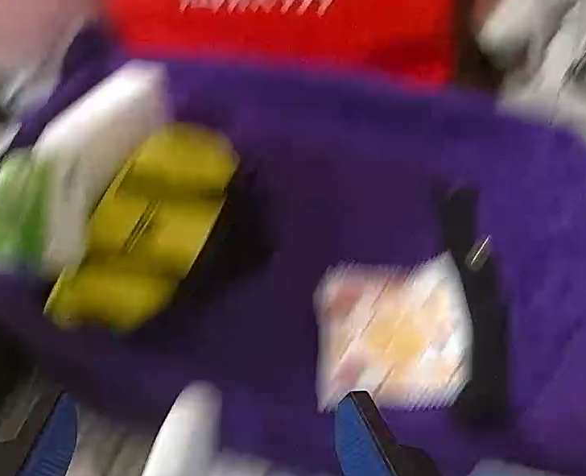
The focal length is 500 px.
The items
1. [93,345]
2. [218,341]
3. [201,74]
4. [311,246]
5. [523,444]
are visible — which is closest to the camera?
[523,444]

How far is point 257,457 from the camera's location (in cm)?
16.1

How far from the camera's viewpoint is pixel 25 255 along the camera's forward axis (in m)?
0.205

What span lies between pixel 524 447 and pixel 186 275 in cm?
15.9

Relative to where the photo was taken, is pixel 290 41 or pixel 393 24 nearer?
pixel 393 24

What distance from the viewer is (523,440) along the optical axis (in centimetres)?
16.8

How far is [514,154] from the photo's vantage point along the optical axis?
0.850 feet

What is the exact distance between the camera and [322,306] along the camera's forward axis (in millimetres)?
221

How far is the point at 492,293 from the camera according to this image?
0.730ft

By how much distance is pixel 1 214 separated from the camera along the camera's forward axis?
0.697ft

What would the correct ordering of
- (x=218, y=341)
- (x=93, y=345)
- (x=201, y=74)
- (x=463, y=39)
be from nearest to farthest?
1. (x=93, y=345)
2. (x=218, y=341)
3. (x=463, y=39)
4. (x=201, y=74)

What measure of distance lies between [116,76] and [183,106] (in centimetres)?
5.4

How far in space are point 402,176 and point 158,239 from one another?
0.137 m

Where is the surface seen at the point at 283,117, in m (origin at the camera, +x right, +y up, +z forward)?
(-0.004, 0.074, 0.300)

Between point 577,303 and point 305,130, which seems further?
point 305,130

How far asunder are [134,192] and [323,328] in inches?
4.57

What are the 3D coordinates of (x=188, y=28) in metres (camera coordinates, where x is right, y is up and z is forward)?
(-0.063, 0.136, 0.296)

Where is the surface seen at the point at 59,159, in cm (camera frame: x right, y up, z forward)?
(-10.4, 3.7, 20.4)

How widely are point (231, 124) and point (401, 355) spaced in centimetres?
18.0

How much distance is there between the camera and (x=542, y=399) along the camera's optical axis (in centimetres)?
17.7

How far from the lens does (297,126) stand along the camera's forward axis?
29.8cm

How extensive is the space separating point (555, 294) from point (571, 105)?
4.32 inches

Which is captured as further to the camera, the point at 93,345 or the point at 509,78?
the point at 509,78
